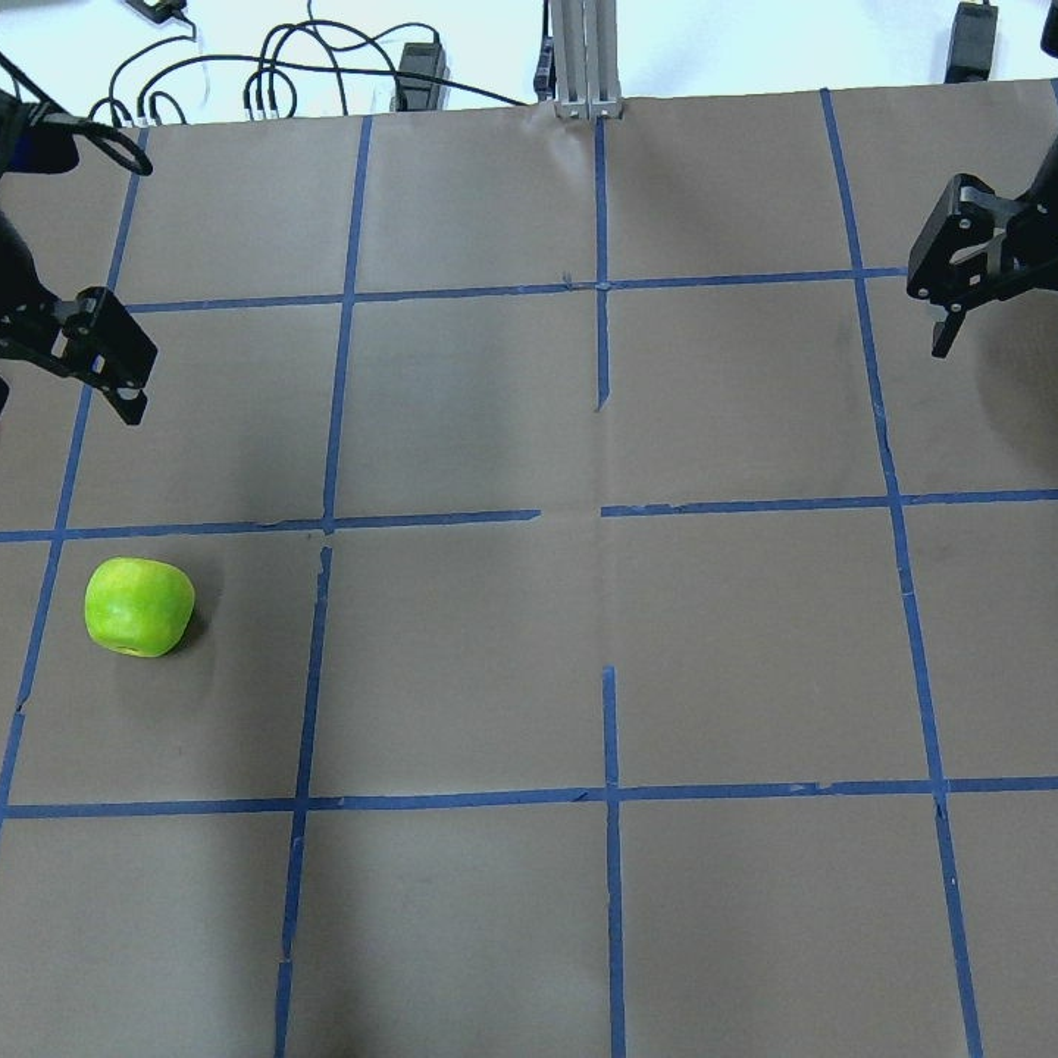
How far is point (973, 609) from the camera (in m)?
0.832
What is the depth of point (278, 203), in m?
1.046
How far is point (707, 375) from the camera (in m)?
0.939
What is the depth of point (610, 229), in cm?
100.5
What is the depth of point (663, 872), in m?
0.760
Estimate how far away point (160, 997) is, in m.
0.742
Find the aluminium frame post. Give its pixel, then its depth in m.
(585, 33), 0.971 m
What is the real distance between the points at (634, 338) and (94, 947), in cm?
66.5
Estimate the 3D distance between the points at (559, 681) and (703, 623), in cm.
12.6
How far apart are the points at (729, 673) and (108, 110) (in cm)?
96.1
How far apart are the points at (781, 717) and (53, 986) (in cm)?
57.4
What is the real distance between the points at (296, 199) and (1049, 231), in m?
0.800
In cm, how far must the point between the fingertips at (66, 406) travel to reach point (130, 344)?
8.9
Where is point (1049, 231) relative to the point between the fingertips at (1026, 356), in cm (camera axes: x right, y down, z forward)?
-2.9, -4.1, -9.1
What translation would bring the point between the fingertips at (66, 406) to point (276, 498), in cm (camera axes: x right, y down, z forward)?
5.5, 5.1, 25.8
